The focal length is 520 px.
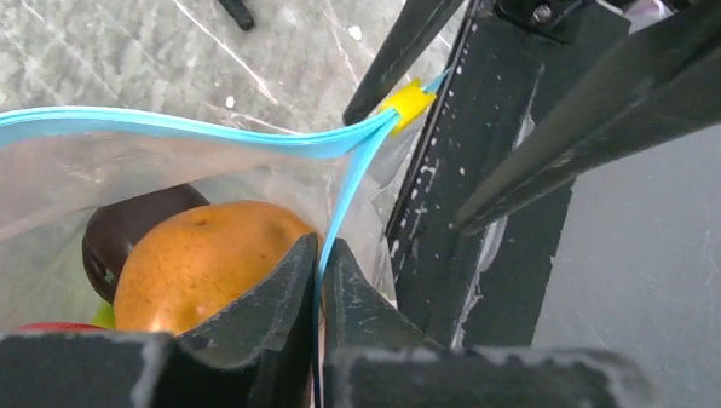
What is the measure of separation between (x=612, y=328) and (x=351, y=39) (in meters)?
0.285

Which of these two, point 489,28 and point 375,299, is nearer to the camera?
point 375,299

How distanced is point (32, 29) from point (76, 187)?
113 millimetres

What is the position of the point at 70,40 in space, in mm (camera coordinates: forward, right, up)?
(340, -195, 110)

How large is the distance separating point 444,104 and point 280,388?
1.117ft

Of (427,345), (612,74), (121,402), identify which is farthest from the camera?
(612,74)

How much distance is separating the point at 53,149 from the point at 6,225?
55 mm

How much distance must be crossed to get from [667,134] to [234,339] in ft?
0.311

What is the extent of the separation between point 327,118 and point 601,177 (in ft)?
0.705

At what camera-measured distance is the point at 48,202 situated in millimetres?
322

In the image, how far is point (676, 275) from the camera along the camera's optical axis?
0.405 metres

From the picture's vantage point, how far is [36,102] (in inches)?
12.99

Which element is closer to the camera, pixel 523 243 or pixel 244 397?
pixel 244 397

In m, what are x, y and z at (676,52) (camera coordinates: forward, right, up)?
(0.103, 0.063, 0.030)

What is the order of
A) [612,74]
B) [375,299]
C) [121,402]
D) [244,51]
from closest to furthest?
[121,402] < [375,299] < [612,74] < [244,51]

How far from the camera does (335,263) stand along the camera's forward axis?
11.9 centimetres

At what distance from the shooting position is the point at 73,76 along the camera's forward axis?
33.7cm

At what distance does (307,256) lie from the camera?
12.5 cm

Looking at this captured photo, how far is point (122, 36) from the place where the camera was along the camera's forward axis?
0.347 m

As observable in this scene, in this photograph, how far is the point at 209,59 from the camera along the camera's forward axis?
357 millimetres

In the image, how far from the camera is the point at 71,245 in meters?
0.323

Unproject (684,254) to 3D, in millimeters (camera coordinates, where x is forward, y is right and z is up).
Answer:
(409, 250, -39)

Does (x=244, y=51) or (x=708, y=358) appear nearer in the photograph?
(x=244, y=51)
